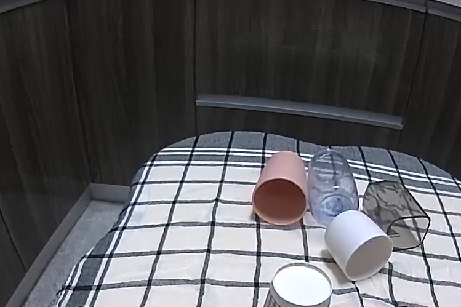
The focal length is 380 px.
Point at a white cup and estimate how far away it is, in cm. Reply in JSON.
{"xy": [357, 245], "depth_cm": 40.3}
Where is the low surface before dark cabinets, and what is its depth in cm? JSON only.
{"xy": [308, 50], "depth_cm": 91.0}
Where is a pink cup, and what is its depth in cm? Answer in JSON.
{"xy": [280, 189], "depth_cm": 51.3}
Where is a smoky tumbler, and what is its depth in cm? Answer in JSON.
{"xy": [397, 215], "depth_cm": 49.5}
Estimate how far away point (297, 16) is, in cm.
85.8
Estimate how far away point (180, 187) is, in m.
0.576
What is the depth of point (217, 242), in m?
0.480
